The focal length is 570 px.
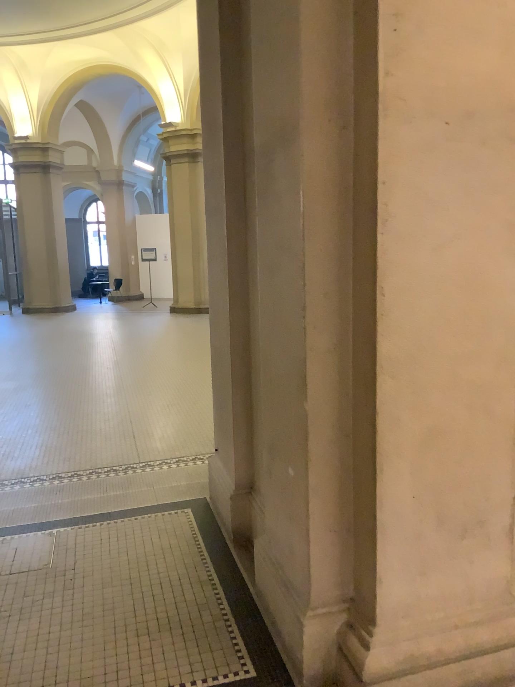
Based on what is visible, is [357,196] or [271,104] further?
[271,104]

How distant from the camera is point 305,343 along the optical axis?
1920 mm

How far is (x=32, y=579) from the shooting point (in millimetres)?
2721

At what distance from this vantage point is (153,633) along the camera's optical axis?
7.60ft

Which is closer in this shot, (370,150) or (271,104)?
(370,150)

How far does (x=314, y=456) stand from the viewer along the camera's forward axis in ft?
6.53

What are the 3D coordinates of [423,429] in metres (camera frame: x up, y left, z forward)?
(-0.31, -0.55, 1.88)

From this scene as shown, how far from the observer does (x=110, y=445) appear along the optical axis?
14.7ft

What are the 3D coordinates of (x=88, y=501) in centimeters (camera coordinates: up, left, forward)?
(-104, 105, 357)

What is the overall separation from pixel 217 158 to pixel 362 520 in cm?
191

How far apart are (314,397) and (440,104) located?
39.7 inches

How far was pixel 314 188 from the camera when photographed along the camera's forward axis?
1.84 m

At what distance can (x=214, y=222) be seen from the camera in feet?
9.81

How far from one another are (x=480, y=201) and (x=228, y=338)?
150 cm

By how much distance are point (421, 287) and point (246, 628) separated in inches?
61.3

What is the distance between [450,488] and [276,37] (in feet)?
5.45

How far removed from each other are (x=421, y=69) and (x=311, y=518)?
4.94ft

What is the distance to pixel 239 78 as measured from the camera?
9.07ft

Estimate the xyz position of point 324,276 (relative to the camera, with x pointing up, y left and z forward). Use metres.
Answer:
(0.20, -0.23, 1.89)

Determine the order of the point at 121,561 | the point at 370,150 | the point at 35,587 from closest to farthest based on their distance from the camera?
1. the point at 370,150
2. the point at 35,587
3. the point at 121,561

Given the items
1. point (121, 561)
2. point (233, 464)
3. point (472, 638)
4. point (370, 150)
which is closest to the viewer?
point (370, 150)

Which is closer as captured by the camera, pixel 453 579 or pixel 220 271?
pixel 453 579

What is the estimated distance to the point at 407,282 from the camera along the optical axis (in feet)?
5.86
